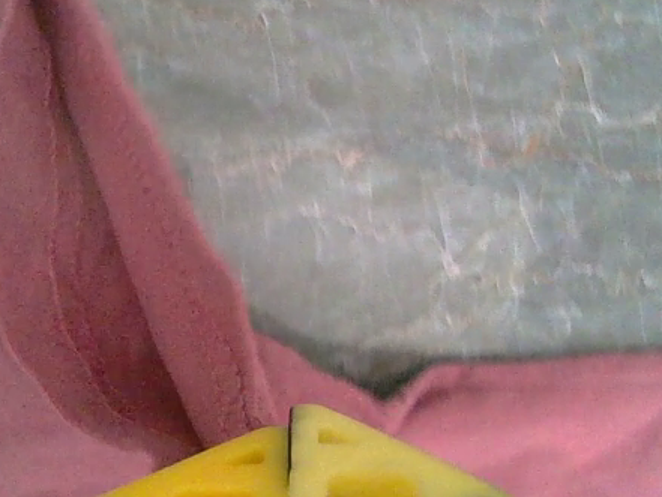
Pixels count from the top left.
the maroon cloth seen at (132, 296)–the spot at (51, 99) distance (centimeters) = 6.3
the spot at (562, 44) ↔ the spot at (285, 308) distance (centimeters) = 13.7
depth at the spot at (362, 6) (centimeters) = 19.2
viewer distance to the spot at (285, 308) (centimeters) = 19.3
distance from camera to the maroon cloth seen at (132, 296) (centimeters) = 17.8
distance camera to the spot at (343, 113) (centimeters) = 19.3
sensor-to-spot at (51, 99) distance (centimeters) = 16.4
